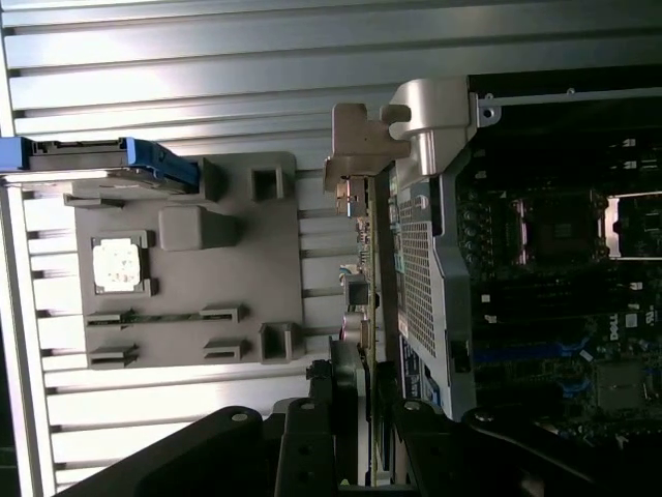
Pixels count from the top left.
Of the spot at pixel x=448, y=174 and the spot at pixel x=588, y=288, the spot at pixel x=448, y=174 is higher.
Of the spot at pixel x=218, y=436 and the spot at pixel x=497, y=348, the spot at pixel x=497, y=348 is lower.
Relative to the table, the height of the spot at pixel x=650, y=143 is 1.9 cm.
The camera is 41.0 cm above the table.
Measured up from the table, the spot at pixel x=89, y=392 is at 0.0 cm.
